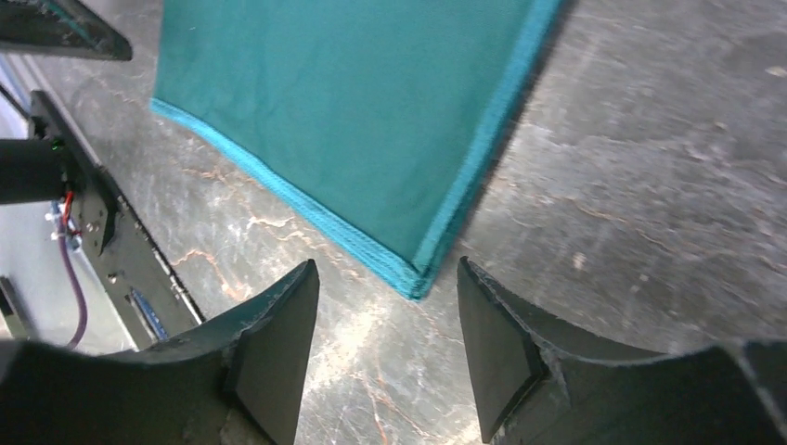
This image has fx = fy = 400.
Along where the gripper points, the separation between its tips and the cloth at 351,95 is 8.6 centimetres.
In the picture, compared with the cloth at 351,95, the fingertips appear lower.
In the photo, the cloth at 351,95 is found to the left of the gripper.
